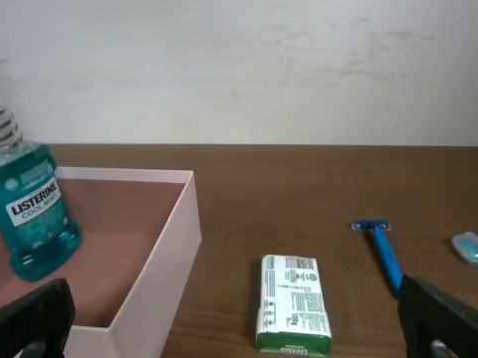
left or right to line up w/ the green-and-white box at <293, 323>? Right
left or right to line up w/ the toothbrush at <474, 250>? Right
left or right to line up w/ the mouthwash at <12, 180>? Left
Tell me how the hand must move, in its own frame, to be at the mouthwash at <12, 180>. 19.2 centimetres to the left, 4.9 centimetres down and 18.5 centimetres forward
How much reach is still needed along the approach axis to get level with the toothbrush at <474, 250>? ~19.6 centimetres
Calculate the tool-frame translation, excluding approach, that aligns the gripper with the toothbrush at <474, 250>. 25.1 centimetres to the right and 13.2 centimetres down
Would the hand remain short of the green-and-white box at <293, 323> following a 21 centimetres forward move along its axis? No
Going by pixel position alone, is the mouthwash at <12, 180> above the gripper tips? Yes
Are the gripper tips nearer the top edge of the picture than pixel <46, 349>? Yes
